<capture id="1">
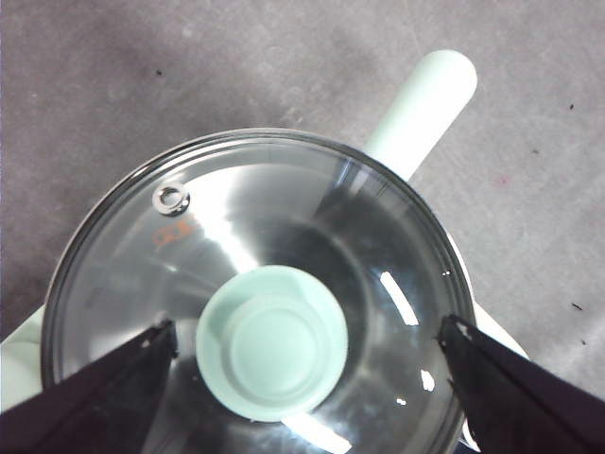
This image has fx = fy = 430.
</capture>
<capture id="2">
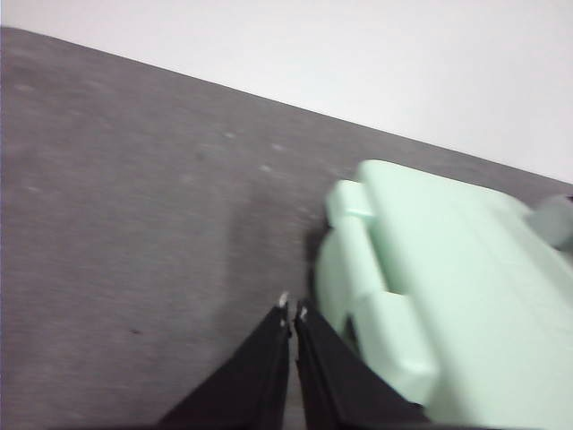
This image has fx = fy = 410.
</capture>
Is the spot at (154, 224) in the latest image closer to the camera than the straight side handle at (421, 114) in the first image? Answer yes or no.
No
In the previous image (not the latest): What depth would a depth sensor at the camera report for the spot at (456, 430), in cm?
16.0
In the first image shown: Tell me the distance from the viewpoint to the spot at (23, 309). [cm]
28.4
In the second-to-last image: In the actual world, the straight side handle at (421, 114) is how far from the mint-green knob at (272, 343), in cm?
13.6
